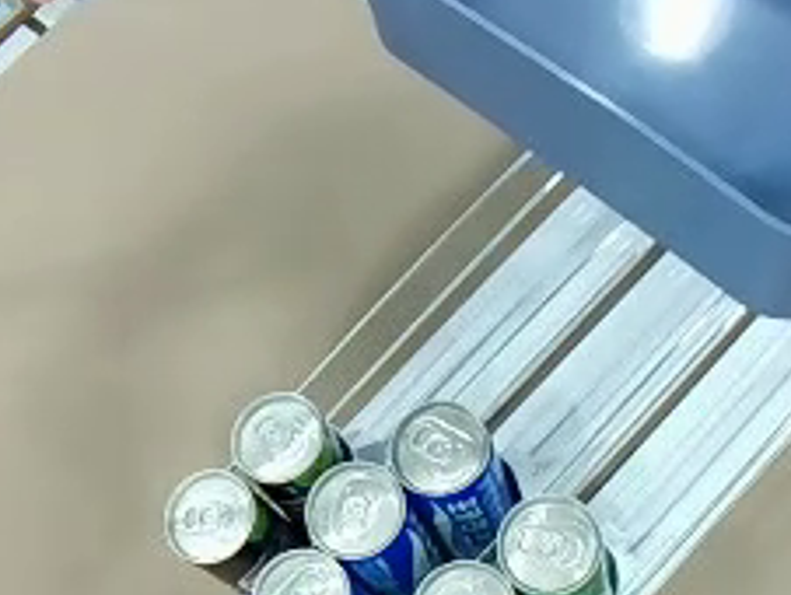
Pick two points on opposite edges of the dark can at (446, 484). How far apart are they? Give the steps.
Actual size ≈ 4.7 cm
Edge pixels: (418, 502), (499, 453)
Apparent size = √((499 - 418)² + (502 - 453)²) = 95 px
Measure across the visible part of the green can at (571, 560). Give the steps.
Actual size ≈ 4.5 cm
Edge pixels: (519, 587), (603, 545)
Apparent size = √((603 - 519)² + (587 - 545)²) = 94 px
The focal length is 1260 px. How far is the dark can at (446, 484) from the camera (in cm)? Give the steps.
Distance = focal length × actual size / apparent size = 1260 × 4.7 / 95 = 62.3 cm
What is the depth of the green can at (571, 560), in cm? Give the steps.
Distance = focal length × actual size / apparent size = 1260 × 4.5 / 94 = 60.3 cm
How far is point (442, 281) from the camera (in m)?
0.819
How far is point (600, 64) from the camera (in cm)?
58.2
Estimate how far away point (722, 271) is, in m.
0.531
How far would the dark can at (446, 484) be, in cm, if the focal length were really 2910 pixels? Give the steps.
Distance = focal length × actual size / apparent size = 2910 × 4.7 / 95 = 144.0 cm
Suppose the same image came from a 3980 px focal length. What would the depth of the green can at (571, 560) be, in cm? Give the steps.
Distance = focal length × actual size / apparent size = 3980 × 4.5 / 94 = 190.5 cm
